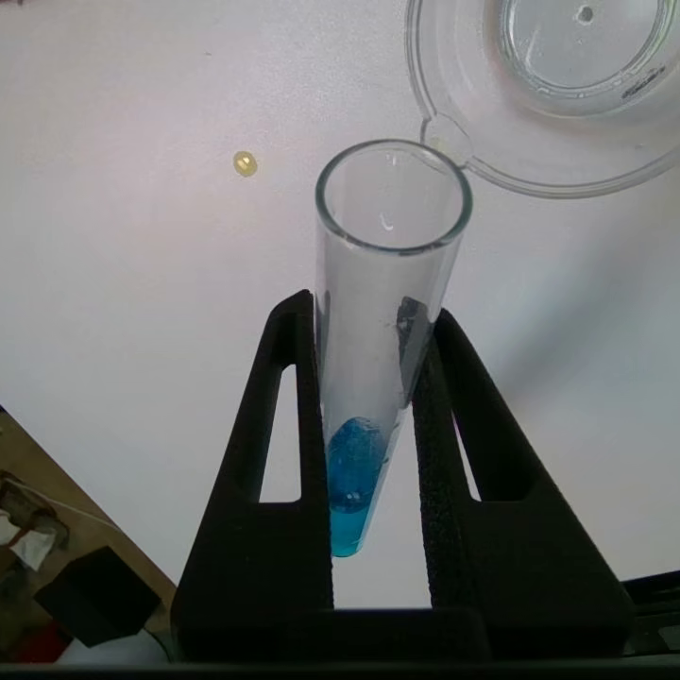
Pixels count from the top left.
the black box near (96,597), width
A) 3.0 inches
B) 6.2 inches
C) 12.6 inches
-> C
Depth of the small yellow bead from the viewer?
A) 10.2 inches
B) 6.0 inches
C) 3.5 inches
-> A
